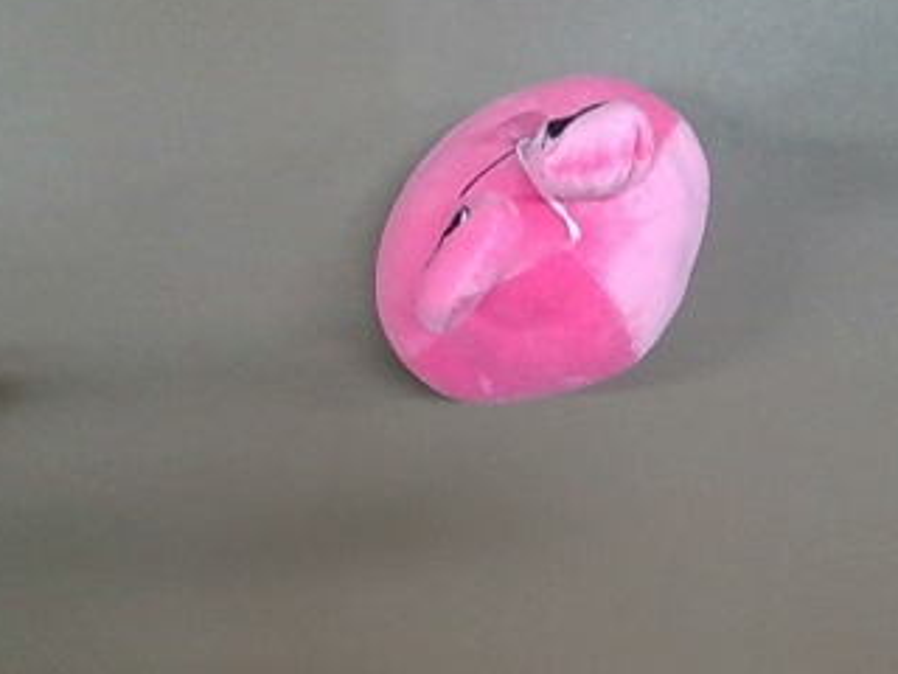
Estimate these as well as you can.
To be horizontally centred in the photo, the ear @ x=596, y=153 would need to move left.
For the ear @ x=596, y=153 to end up where the pink toy @ x=540, y=240 is, the camera-frame move is 23 mm to the left, 31 mm down and 34 mm forward.
